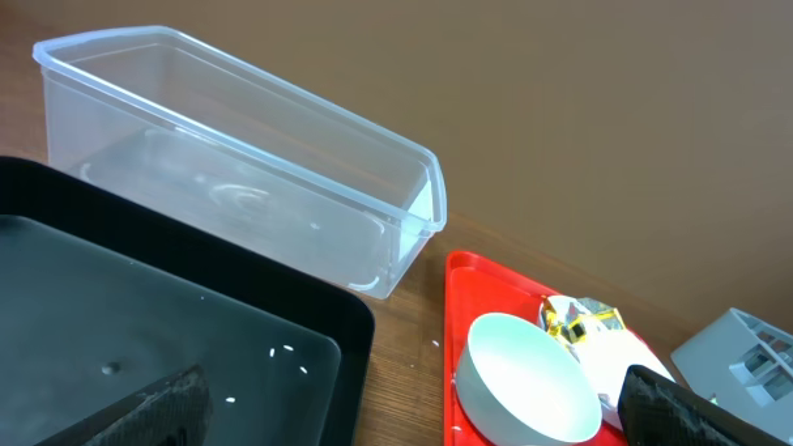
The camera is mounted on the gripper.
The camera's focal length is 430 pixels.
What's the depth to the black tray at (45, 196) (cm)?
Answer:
approximately 27.9 centimeters
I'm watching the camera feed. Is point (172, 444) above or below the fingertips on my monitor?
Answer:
below
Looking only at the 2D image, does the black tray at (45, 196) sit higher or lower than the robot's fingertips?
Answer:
higher
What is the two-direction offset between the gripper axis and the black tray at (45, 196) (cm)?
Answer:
24.8 centimeters left, then 2.6 centimeters down
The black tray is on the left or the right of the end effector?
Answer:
left
